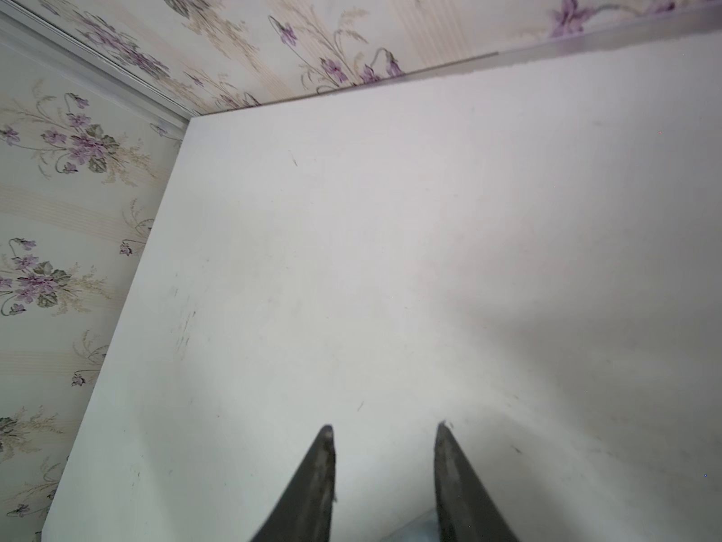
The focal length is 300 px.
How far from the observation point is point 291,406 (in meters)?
0.197

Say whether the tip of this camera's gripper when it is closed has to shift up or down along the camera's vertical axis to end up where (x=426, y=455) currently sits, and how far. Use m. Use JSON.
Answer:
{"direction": "down", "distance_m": 0.026}

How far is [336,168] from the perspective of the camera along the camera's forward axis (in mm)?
229

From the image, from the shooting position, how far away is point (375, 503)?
5.66 inches

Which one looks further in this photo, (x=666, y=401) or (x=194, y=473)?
(x=194, y=473)

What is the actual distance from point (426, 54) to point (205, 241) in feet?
0.959

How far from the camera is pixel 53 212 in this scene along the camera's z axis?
0.503 m

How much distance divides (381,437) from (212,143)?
429mm

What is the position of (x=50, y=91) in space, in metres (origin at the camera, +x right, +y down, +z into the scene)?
(-0.458, -0.247, 0.469)

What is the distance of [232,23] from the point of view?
0.280 metres

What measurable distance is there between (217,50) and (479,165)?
1.068 feet

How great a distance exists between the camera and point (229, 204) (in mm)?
342

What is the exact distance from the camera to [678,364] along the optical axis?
3.53 inches

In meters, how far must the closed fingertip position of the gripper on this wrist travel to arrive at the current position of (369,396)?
0.066

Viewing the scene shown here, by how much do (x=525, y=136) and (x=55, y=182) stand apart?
66.3cm

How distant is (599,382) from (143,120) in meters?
0.707

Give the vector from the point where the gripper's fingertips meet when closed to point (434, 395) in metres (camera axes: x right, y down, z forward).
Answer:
(0.029, 0.003, 0.042)

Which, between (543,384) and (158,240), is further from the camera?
(158,240)

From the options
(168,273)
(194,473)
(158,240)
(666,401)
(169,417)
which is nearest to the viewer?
(666,401)

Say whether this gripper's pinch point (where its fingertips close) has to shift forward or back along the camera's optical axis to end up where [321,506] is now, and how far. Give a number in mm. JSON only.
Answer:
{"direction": "back", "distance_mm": 20}

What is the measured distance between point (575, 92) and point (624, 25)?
1.17 inches

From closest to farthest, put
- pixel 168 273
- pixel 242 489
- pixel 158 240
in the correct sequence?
pixel 242 489, pixel 168 273, pixel 158 240

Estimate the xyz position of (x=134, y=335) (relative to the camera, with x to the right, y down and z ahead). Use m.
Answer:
(-0.326, 0.086, 0.453)

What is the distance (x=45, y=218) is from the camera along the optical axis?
0.499 metres

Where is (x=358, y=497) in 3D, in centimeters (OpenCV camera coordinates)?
(-0.1, 10.4, 15.0)

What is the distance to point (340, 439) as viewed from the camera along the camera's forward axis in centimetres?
16.6
